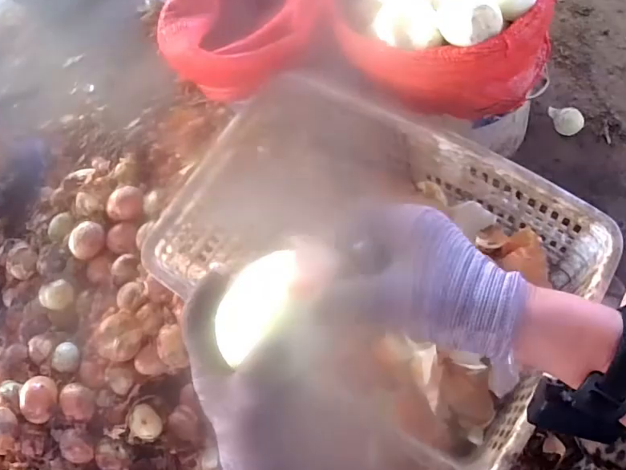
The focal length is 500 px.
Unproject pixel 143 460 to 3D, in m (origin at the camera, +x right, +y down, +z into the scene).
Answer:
(-0.349, 0.447, 0.883)

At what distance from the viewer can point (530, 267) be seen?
25.16 inches

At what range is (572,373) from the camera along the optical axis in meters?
0.25

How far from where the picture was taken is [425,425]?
61.4 cm

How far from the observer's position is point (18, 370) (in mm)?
919

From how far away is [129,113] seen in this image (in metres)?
1.21

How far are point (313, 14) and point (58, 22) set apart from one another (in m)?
1.54

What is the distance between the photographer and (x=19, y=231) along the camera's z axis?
1.21 metres

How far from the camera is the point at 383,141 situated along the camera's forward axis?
740 millimetres

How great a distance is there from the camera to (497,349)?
263mm

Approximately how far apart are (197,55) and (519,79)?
446 mm

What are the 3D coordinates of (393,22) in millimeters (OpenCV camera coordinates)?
(97, -269, 573)

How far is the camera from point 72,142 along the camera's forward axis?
4.189 ft

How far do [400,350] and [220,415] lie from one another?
360 mm

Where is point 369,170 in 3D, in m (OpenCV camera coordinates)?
(0.088, -0.103, 0.777)

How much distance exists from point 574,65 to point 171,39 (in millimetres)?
776
